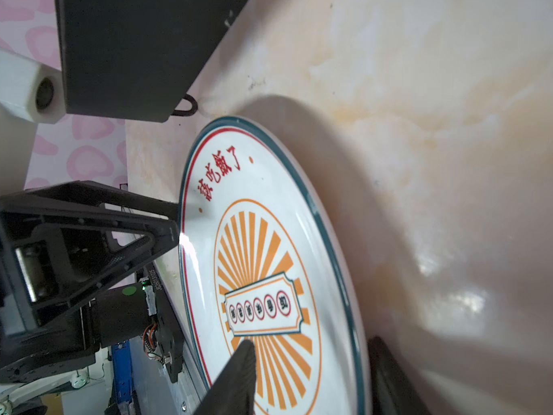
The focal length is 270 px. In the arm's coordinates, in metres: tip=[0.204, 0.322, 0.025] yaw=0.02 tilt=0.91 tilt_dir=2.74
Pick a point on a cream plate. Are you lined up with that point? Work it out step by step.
Cream plate: at (267, 284)
Going straight down, the gripper lands at: (335, 340)
Error right in the picture ≈ -0.054 m
Error up in the picture ≈ 0.002 m
Picture right, in the arm's axes = (cos(yaw), sin(yaw)) = (cos(0.02), sin(0.02)) = (1.000, 0.020)
Picture up, in the arm's axes = (-sin(yaw), cos(yaw)) = (-0.020, 1.000)
Move = error right × picture right + error up × picture up = -0.054 × (1.000, 0.020) + 0.002 × (-0.020, 1.000) = (-0.054, 0.001) m
New position = tip + move = (0.204, 0.322) + (-0.054, 0.001) = (0.150, 0.323) m
Length of the move = √((-0.054)² + 0.001²) = 0.054 m
Lined up (within 0.02 m)? 0.054 ≥ 0.02, so no
